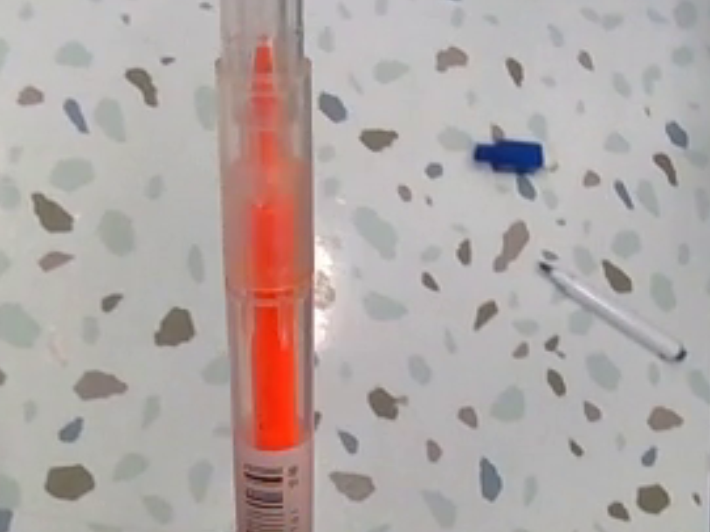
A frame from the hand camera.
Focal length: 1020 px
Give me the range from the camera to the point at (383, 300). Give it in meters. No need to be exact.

Close to 0.47 m.

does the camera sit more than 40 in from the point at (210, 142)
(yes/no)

no

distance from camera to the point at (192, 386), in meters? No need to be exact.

Its depth is about 0.42 m.

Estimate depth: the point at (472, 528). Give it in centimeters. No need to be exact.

About 45 cm.

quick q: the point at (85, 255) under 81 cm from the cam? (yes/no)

yes

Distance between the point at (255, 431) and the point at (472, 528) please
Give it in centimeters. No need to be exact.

Around 35 cm.

